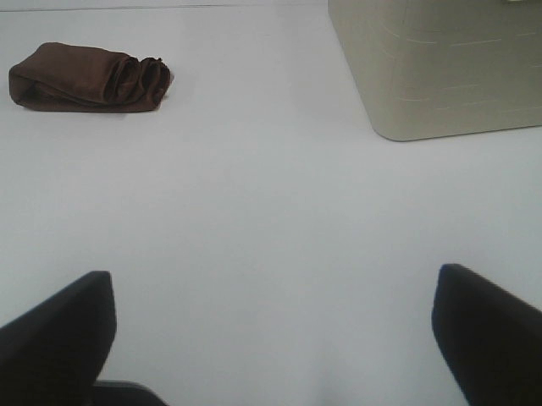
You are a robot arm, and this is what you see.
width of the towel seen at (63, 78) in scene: 80 mm.
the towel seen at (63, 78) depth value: 511 mm.
